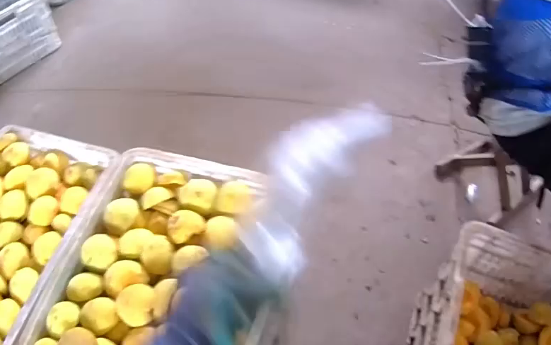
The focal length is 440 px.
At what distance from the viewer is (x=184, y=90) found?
1.286 metres

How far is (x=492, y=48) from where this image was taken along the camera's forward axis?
2.654ft

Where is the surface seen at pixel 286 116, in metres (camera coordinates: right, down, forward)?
(0.029, -0.152, 1.189)

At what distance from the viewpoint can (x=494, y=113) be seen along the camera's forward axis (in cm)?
83.5

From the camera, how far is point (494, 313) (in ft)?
2.618

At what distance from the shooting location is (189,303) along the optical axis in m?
0.332

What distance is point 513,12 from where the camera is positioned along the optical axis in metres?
0.697

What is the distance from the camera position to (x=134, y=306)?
60.5 centimetres

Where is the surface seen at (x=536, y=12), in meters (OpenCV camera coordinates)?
(0.460, -0.311, 0.648)

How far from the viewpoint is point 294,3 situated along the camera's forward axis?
1695mm

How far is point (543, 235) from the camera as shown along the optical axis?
101.4cm

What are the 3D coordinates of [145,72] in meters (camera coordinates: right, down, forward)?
(-0.420, -0.336, 1.364)
